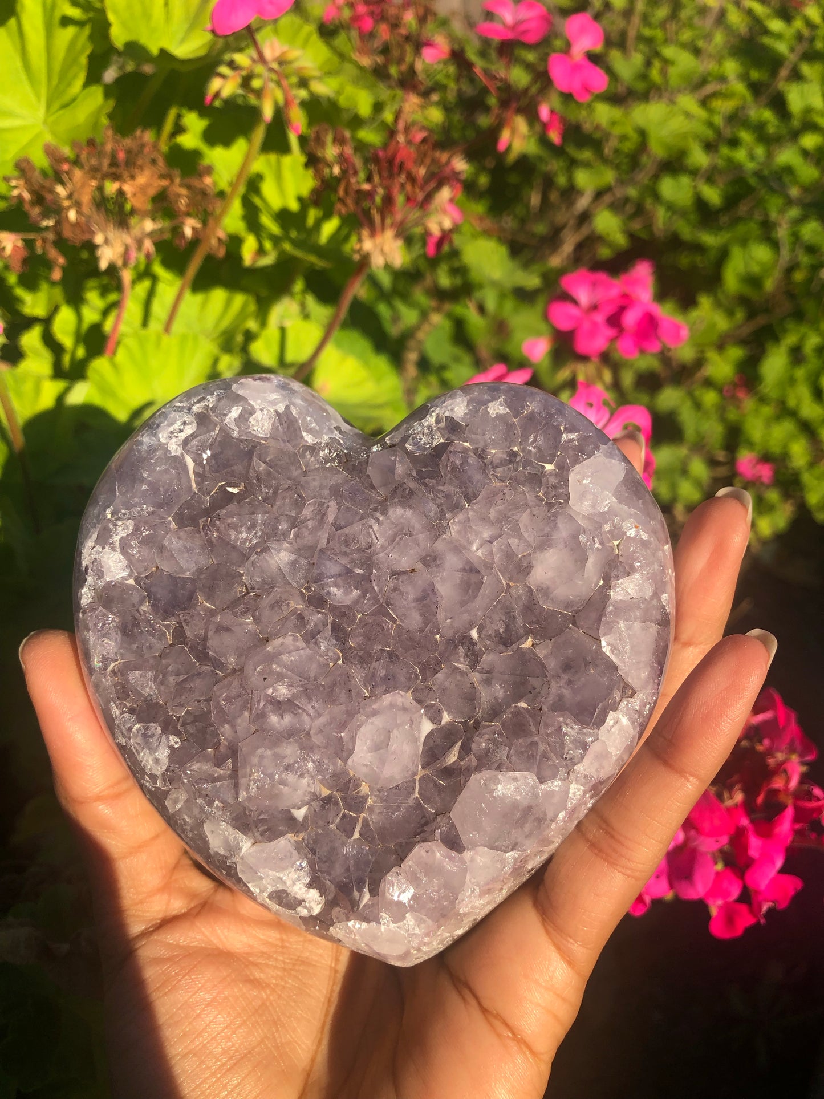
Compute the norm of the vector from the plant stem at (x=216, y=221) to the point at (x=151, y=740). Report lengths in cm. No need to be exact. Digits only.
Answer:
15
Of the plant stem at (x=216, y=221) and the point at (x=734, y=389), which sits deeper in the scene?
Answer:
point at (x=734, y=389)
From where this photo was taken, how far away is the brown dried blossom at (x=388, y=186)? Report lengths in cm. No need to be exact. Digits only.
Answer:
30
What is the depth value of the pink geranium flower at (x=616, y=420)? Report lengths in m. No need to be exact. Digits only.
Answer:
0.33
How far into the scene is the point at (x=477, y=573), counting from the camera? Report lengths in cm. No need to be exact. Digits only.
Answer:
25
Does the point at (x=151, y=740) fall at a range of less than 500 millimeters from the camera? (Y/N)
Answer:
Y
